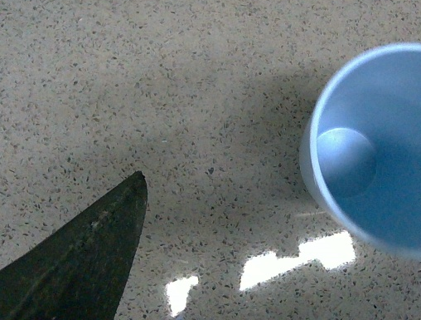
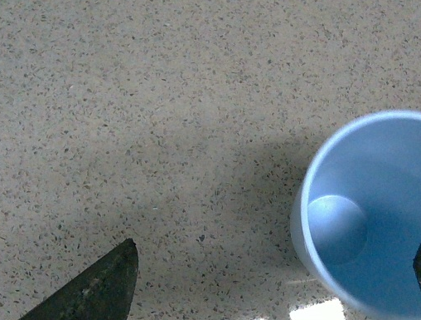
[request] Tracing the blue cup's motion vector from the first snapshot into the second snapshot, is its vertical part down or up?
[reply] Down.
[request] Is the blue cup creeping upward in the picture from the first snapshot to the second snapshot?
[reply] No.
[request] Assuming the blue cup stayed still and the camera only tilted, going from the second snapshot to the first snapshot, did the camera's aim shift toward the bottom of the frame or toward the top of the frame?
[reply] Toward the bottom of the frame.
